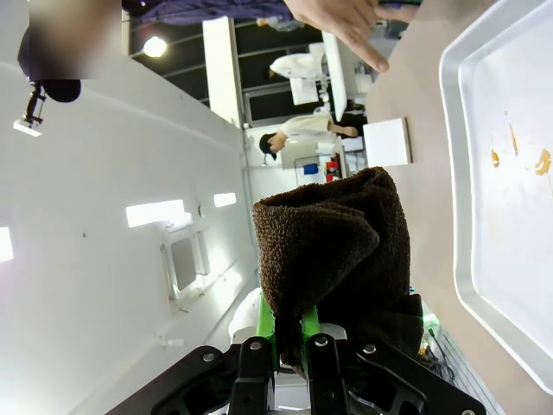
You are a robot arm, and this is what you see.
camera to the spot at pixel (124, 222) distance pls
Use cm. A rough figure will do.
248
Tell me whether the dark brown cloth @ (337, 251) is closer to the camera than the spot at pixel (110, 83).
yes
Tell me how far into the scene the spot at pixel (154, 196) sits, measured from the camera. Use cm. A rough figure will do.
299
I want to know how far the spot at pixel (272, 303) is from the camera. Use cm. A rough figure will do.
12
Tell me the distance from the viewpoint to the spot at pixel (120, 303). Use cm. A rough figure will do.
222
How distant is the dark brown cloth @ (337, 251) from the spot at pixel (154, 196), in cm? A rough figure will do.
314
